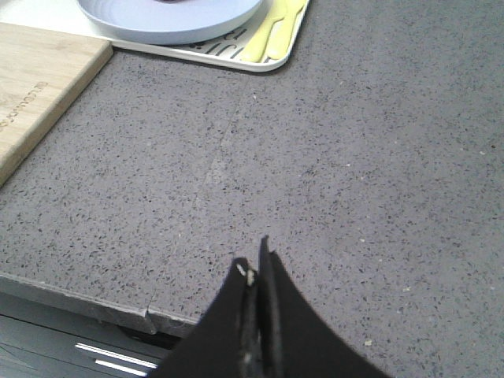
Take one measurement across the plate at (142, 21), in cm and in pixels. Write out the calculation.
Physical size ≈ 16.1 cm
Edge pixels: (94, 22), (244, 22)
Size in pixels = 244 - 94 = 150 px
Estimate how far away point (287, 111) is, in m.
0.374
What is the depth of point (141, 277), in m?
0.265
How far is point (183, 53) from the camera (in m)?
0.410
